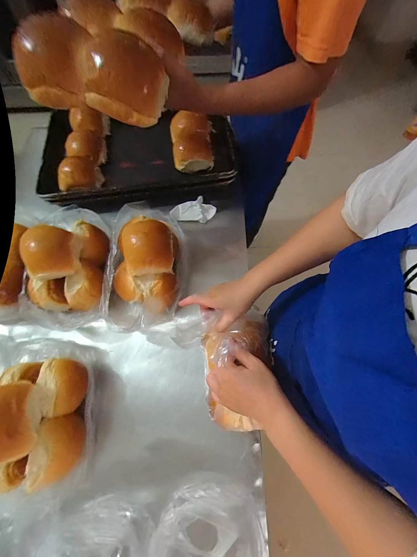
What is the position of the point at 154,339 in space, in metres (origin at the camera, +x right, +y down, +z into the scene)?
(-0.142, 0.159, 0.608)

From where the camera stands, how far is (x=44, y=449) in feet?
1.40

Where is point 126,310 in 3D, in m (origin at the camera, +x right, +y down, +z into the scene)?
(-0.223, 0.087, 0.633)

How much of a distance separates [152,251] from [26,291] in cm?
33.8

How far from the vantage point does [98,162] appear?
0.78 m

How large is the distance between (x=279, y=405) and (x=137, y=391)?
15.28 inches

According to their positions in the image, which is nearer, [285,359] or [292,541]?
[285,359]

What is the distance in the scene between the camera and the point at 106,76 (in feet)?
1.07

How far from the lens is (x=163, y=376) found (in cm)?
57.4

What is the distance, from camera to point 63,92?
1.202 ft

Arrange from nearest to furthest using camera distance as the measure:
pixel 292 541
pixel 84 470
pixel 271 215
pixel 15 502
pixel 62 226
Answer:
pixel 15 502
pixel 84 470
pixel 62 226
pixel 292 541
pixel 271 215

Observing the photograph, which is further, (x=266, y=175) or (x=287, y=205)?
(x=287, y=205)

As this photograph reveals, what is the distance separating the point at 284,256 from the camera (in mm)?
409

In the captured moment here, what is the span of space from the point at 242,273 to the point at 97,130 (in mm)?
698

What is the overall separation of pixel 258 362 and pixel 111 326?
1.174 ft

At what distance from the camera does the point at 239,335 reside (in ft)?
1.40

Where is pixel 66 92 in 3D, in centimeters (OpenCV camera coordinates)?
(-22.4, -29.3, 36.5)

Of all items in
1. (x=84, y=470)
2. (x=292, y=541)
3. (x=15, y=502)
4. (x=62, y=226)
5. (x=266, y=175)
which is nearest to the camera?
(x=15, y=502)

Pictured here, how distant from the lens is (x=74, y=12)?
405 mm

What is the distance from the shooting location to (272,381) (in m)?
0.33

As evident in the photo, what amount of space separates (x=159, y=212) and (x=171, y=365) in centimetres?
43.0

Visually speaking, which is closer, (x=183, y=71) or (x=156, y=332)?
(x=183, y=71)

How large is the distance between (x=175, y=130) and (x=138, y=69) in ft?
1.54
